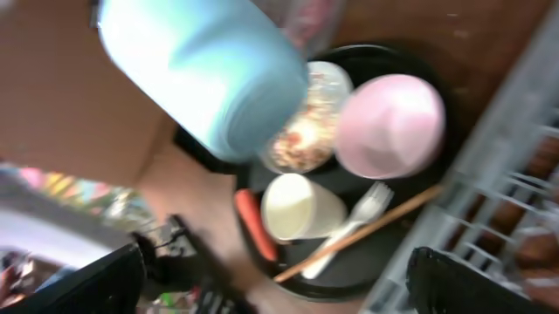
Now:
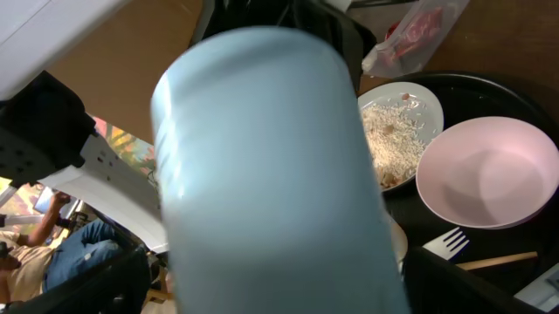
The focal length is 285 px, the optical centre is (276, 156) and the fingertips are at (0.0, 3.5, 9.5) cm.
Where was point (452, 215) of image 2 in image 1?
[373, 172]
